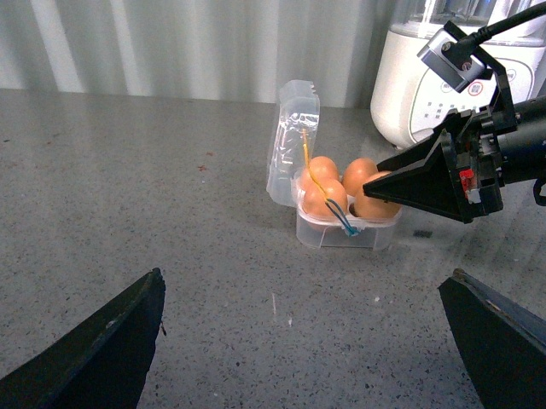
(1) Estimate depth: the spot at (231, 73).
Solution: Approx. 73 centimetres
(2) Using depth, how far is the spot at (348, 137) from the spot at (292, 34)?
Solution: Approx. 26 centimetres
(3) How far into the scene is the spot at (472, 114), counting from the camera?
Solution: Approx. 25 centimetres
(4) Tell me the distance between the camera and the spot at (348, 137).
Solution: Approx. 60 centimetres
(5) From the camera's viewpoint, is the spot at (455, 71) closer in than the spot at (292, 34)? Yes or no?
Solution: Yes
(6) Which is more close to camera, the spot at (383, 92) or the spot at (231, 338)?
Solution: The spot at (231, 338)
